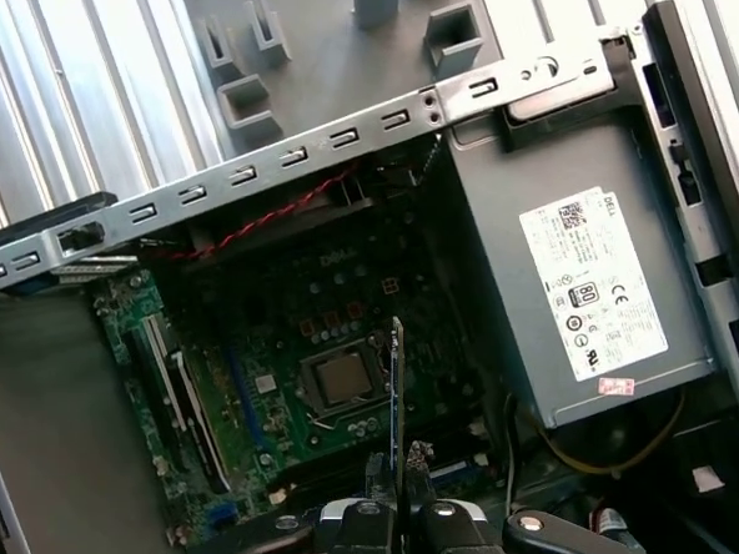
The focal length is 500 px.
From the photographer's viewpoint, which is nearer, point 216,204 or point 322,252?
point 216,204

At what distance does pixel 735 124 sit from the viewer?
14.48 inches

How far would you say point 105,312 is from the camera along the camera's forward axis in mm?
360

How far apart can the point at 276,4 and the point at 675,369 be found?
0.348 meters

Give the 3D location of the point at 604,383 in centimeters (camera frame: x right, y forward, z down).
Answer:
(10.3, 21.5, 4.7)

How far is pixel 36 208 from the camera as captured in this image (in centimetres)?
37.3

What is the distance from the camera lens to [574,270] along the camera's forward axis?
0.215m

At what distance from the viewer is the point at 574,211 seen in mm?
214

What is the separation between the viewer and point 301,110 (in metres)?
0.366

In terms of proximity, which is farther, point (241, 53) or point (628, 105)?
point (241, 53)

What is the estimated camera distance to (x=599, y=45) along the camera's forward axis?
0.200 metres

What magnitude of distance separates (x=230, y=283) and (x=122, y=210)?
161 millimetres

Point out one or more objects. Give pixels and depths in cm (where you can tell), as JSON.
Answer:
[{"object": "power supply", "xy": [592, 288], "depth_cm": 21.5}, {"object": "processor socket", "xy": [340, 378], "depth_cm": 35.4}, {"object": "stick", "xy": [396, 394]}]

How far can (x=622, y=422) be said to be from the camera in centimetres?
36.6

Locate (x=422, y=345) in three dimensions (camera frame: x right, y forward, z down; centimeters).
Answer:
(3.8, 35.9, 4.9)

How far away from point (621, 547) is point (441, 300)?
263 millimetres

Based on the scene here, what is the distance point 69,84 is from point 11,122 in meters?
0.053

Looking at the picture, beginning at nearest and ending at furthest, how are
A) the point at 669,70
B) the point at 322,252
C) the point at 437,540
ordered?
the point at 437,540
the point at 669,70
the point at 322,252
